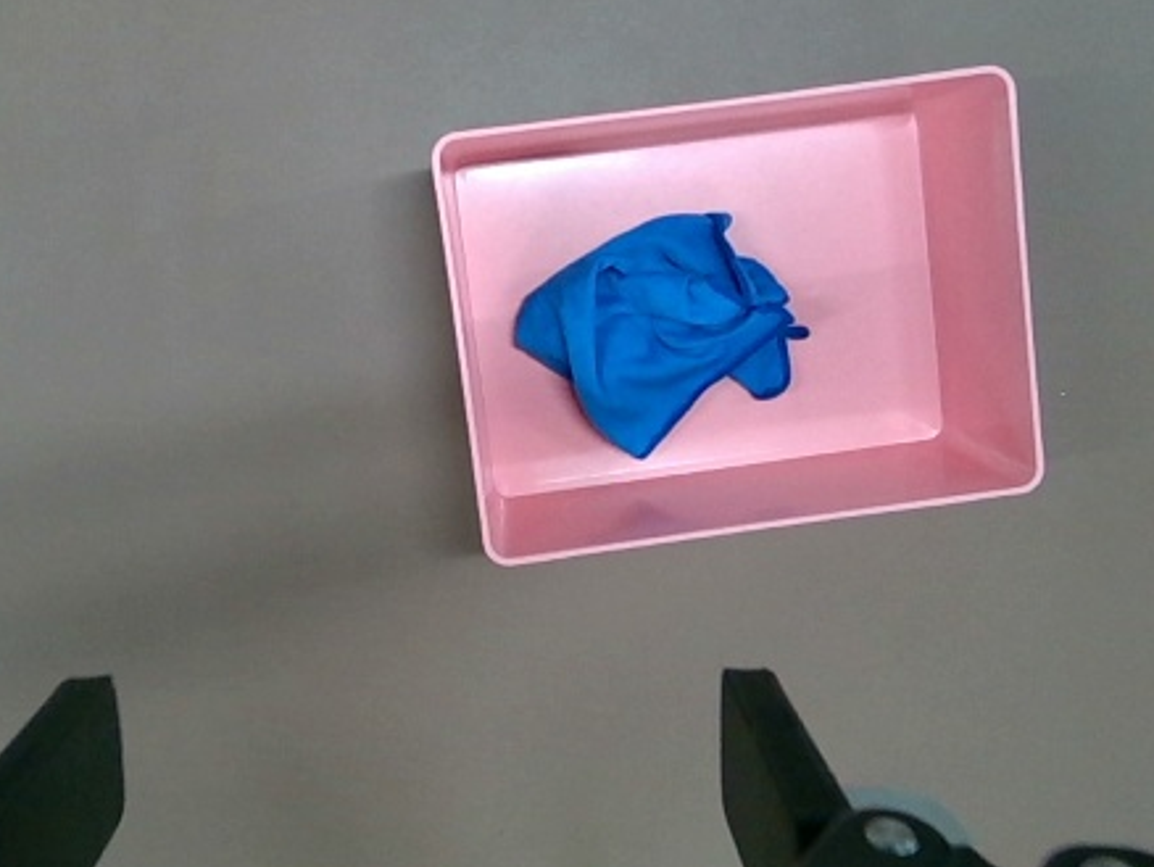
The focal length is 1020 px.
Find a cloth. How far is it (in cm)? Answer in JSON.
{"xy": [659, 314], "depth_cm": 63.6}
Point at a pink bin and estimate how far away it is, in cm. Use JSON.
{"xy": [870, 191], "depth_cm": 65.7}
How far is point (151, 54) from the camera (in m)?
0.64
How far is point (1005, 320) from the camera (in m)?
0.60
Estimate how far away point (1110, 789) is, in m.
0.71
